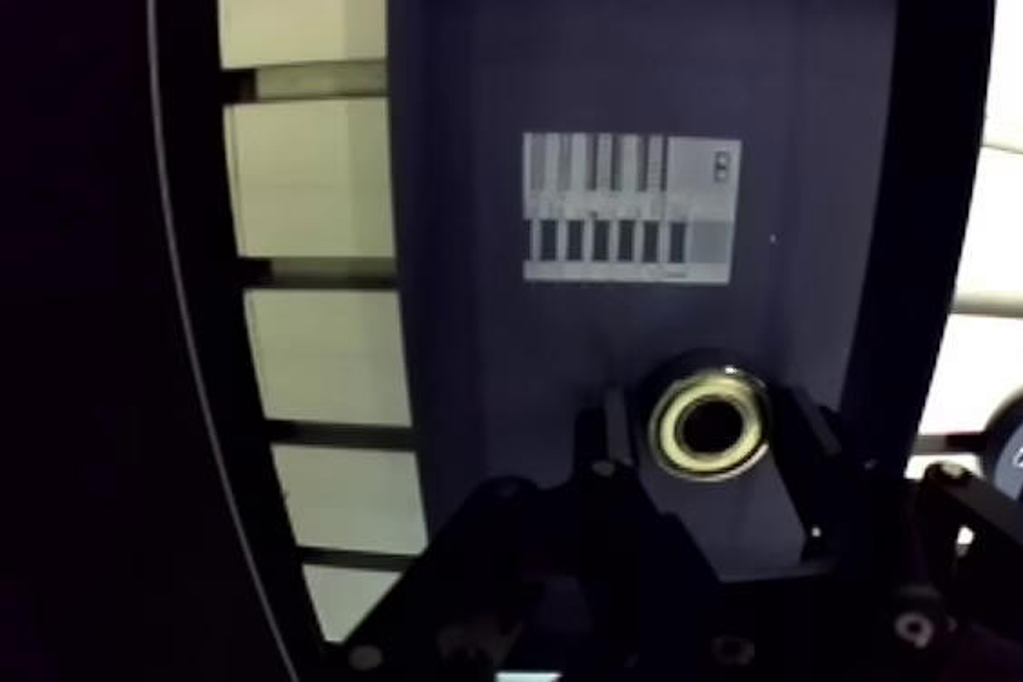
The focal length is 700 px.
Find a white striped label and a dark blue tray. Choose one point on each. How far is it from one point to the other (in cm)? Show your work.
White striped label: at (632, 207), depth ≈ 15.9 cm
Dark blue tray: at (474, 272), depth ≈ 16.4 cm
Difference across the image ≈ 4.0 cm
Depth difference = 16.4 - 15.9 = 0.5 cm
Total distance = √(difference across the image² + depth difference²) = √(4.0² + 0.5²) = 4.0 cm
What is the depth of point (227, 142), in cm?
15.2
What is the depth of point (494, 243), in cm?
16.2
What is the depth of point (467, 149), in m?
0.15
